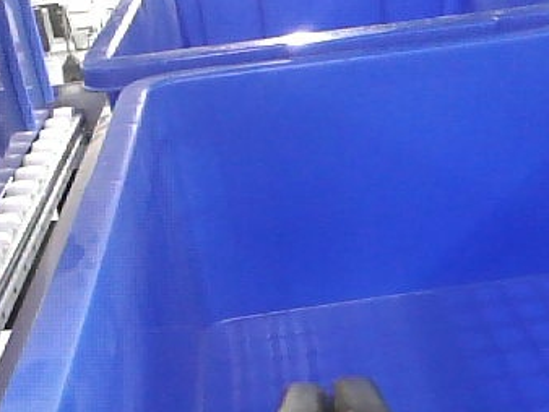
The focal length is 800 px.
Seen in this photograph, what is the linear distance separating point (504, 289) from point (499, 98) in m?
0.126

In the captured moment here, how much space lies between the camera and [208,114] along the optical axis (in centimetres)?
44.6

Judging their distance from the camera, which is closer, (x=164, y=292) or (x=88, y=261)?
(x=88, y=261)

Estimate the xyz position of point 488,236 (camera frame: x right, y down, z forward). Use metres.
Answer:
(0.133, 0.019, 0.492)

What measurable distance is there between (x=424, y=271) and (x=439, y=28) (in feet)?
0.495

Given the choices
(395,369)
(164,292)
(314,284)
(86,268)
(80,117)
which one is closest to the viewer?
(86,268)

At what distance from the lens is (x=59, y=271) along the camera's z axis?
27.5cm

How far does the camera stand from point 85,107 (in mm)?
1059

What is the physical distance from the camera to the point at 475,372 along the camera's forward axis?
0.432 meters

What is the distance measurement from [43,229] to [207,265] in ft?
1.216

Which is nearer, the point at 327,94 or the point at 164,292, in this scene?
the point at 164,292

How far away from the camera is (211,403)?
433 millimetres

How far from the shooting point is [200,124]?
0.447m

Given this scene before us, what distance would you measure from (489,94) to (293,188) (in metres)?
0.125

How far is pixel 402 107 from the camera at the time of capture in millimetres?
452

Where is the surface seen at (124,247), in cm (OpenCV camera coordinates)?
(-5.8, 1.6, 31.4)

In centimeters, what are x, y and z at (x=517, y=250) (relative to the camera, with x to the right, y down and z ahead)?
(15.3, 2.8, 49.8)

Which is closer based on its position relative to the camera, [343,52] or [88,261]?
[88,261]

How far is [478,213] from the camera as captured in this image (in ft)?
1.588

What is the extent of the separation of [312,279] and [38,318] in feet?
0.867

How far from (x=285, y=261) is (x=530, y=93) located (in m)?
0.175

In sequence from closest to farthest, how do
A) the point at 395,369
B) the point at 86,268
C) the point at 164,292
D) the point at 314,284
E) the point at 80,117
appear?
the point at 86,268 < the point at 164,292 < the point at 395,369 < the point at 314,284 < the point at 80,117

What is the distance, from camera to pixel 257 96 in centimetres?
44.5
